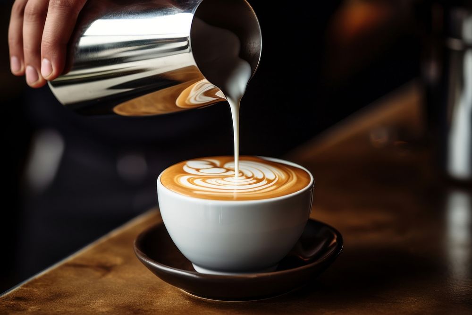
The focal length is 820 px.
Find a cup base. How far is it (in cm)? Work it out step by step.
Location: (227, 273)
Opposite edges: (195, 270), (274, 270)
Apparent size = 274 - 195 = 79 px
True size ≈ 5.5 cm
Depth = focal length * true size / apparent size = 820 * 5.5 / 79 = 57.1 cm
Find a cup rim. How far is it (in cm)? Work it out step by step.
Location: (240, 202)
Opposite edges: (158, 186), (313, 181)
Apparent size = sqrt((313 - 158)^2 + (186 - 181)^2) = 155 px
True size ≈ 10.1 cm
Depth = focal length * true size / apparent size = 820 * 10.1 / 155 = 53.4 cm
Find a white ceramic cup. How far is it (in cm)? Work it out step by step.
Location: (235, 227)
Opposite edges: (168, 232), (306, 223)
Apparent size = sqrt((306 - 168)^2 + (232 - 223)^2) = 138 px
True size ≈ 9.1 cm
Depth = focal length * true size / apparent size = 820 * 9.1 / 138 = 54.1 cm
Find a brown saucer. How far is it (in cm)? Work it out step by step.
Location: (244, 285)
Opposite edges: (148, 268), (338, 255)
Apparent size = sqrt((338 - 148)^2 + (268 - 255)^2) = 190 px
True size ≈ 12.4 cm
Depth = focal length * true size / apparent size = 820 * 12.4 / 190 = 53.5 cm
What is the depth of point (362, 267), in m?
0.600
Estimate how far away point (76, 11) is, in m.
0.599
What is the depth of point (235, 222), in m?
0.526
